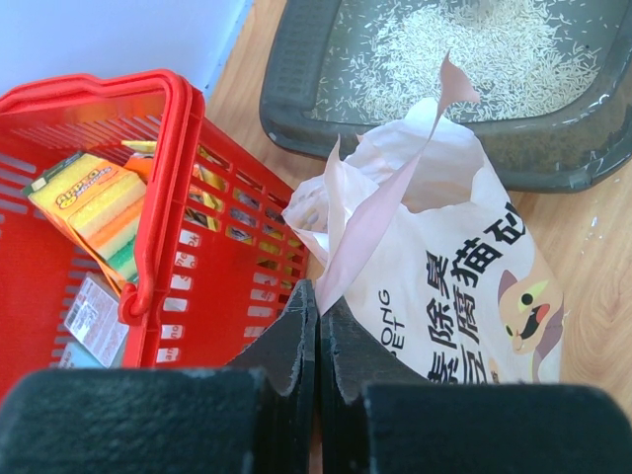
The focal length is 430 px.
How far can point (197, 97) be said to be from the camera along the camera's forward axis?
0.28 m

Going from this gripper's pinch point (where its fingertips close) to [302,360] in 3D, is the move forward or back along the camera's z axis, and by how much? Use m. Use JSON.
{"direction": "back", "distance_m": 0.065}

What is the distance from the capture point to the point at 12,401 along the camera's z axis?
0.03 meters

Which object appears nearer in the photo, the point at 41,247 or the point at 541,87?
the point at 541,87

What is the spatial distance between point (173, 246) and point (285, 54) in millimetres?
275

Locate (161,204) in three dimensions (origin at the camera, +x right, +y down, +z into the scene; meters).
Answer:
(-0.093, -0.019, 0.257)

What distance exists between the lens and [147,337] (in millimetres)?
254

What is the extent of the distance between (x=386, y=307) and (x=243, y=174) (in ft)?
0.71

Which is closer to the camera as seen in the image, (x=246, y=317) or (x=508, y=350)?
(x=508, y=350)

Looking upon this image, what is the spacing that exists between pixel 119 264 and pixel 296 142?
201 mm

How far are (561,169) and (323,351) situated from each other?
28.0cm

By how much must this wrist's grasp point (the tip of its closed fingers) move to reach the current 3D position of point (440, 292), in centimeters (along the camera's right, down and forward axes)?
(5.7, 0.7, 4.8)

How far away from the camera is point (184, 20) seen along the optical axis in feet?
1.83

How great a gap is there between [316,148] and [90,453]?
1.311 ft

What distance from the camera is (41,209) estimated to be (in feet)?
1.31

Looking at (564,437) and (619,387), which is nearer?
(564,437)

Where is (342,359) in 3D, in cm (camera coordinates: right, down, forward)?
(0.5, 2.4, 8.4)

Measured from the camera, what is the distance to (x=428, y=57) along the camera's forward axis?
44.1 cm

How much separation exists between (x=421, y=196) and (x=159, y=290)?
16.4 centimetres

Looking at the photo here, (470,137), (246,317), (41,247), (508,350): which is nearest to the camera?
(470,137)

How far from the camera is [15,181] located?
45.5cm

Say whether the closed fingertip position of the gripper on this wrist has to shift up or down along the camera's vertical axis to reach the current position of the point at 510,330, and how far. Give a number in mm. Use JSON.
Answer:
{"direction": "down", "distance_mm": 36}

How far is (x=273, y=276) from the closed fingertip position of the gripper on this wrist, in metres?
0.26

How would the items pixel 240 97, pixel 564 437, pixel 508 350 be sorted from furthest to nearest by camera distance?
1. pixel 240 97
2. pixel 508 350
3. pixel 564 437

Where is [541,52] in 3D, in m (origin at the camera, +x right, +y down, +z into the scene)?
(0.207, -0.169, 0.387)

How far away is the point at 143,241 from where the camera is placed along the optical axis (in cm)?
25.2

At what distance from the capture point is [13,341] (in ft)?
1.50
